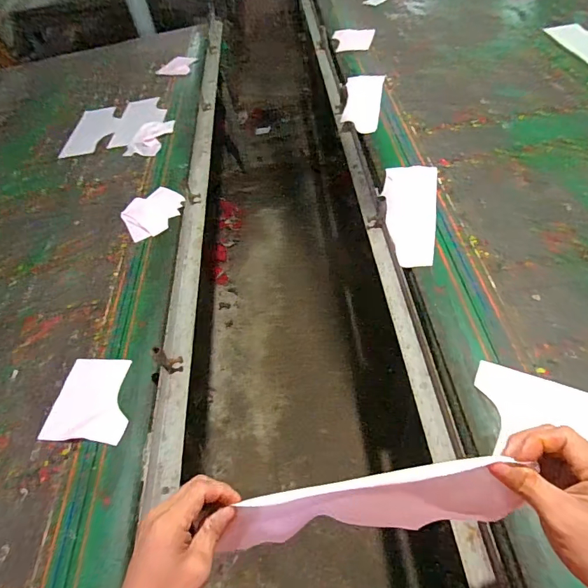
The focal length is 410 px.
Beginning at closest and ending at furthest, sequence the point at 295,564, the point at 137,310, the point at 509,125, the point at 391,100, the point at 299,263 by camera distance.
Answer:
1. the point at 137,310
2. the point at 509,125
3. the point at 391,100
4. the point at 295,564
5. the point at 299,263

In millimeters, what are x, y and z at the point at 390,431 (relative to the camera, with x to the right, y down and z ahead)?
(354, 503, 1521)

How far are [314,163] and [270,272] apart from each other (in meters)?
0.944

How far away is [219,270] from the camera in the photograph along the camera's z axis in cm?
220.2

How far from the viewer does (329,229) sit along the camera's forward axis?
2.312 m

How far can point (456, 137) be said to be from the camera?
102.3cm

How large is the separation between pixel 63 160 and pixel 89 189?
28.2 cm

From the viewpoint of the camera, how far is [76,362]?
775 mm

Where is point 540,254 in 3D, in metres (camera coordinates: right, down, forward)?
(0.450, -0.071, 0.757)

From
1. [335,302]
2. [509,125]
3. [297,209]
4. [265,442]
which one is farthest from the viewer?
[297,209]

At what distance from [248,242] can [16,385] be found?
1.676 m

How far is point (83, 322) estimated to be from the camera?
0.848 meters

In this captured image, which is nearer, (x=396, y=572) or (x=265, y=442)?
(x=396, y=572)

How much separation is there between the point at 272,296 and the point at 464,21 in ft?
4.477

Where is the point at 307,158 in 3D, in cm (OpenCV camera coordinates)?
(9.2, -91.2, 279.6)

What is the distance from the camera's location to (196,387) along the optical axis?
1741mm

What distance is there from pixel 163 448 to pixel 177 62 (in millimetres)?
1780

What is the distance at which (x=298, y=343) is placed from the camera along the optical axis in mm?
1848

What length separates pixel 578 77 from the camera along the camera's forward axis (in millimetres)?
1131

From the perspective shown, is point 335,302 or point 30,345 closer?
point 30,345

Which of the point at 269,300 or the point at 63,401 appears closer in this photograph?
the point at 63,401

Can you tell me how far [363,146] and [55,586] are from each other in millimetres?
1061

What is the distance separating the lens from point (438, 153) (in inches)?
39.26
